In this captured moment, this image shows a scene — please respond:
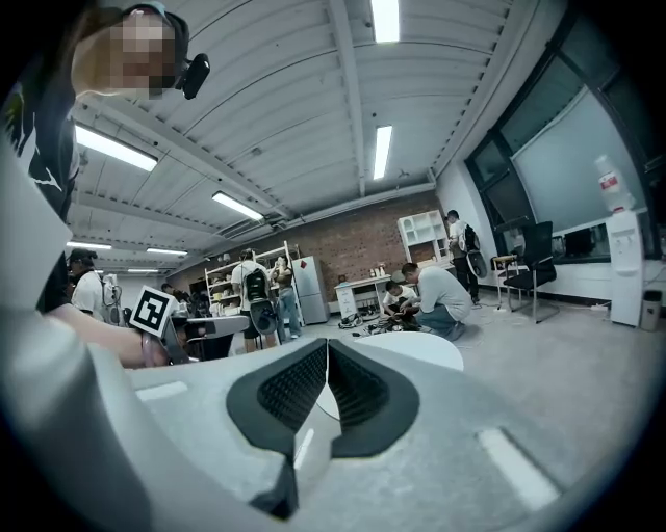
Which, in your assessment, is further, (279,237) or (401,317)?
(279,237)

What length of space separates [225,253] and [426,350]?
5.298 m

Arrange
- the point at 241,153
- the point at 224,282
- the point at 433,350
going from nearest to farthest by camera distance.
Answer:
the point at 433,350
the point at 241,153
the point at 224,282

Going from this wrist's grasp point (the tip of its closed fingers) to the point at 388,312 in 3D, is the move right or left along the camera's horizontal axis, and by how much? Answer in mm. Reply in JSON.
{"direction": "right", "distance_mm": 825}

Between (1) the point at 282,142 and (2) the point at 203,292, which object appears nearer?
(1) the point at 282,142

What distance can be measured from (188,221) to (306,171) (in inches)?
112.67

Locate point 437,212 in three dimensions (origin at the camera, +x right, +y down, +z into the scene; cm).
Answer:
(248.1, -114.5, 313.9)

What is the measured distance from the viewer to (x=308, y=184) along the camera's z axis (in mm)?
2933

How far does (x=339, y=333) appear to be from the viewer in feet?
8.166

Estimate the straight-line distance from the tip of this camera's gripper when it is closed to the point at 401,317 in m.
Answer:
2.263

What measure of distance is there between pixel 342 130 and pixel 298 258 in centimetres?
297.4

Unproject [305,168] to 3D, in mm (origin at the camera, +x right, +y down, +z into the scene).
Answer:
(-429, -1601, 2452)

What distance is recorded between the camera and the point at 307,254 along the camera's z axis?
156.85 inches

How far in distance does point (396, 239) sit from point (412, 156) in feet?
6.021

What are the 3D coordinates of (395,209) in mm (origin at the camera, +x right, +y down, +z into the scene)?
(1601, -1285, 3570)

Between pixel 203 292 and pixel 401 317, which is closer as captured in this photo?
pixel 401 317

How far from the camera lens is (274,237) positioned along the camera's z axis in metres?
4.203

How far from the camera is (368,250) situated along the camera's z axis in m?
3.676

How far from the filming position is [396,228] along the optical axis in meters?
3.540

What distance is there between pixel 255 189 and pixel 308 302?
248.7cm

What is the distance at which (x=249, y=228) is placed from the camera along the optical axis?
3675 millimetres

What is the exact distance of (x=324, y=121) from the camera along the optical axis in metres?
1.580

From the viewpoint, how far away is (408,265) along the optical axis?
1684 millimetres

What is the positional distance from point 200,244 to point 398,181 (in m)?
5.849

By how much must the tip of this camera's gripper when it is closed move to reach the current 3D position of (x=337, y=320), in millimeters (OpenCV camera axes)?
(161, 1202, 3112)

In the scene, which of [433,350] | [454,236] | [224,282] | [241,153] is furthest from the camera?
[224,282]

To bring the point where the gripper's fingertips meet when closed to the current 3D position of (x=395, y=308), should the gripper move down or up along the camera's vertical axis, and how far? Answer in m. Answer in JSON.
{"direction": "down", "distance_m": 0.616}
